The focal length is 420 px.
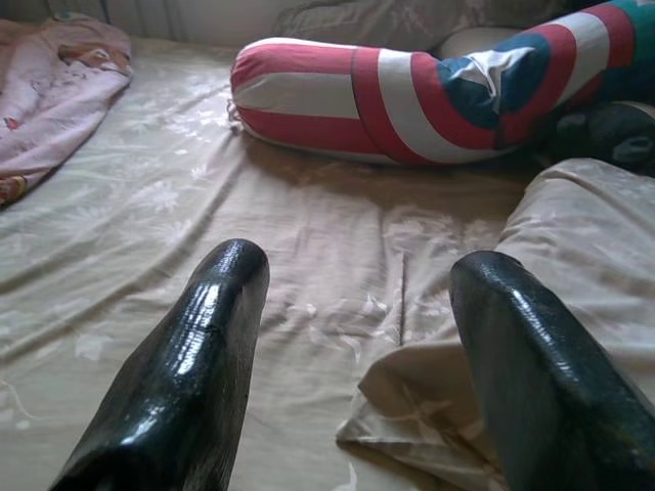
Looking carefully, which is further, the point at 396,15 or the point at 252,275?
the point at 396,15

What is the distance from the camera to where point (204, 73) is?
1104mm

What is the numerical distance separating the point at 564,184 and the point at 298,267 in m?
0.42

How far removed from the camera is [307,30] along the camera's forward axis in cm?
117.5

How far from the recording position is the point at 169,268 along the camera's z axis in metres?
0.53

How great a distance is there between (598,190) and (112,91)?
3.115ft

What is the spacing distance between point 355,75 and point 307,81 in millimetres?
84

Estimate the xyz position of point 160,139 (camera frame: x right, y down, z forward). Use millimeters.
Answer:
(-336, -210, 797)

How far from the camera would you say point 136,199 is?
2.089 feet

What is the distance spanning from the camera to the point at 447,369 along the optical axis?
36.0cm

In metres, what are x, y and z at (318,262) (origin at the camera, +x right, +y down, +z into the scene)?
(-0.019, 0.021, 0.567)

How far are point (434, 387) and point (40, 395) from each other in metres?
0.36

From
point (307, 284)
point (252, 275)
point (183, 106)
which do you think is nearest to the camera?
point (252, 275)

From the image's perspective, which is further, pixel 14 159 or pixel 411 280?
pixel 14 159

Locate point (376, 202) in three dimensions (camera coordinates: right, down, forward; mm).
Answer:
(74, -77, 706)

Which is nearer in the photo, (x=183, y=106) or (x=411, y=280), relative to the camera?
(x=411, y=280)

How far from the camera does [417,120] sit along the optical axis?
0.71 metres

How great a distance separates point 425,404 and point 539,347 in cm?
34.1

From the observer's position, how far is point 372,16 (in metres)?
1.16

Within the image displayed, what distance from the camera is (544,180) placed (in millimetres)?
661

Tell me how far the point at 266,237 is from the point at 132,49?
0.96m

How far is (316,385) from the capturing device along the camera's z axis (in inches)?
16.47

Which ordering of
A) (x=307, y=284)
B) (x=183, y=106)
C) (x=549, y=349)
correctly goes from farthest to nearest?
(x=183, y=106) > (x=307, y=284) > (x=549, y=349)
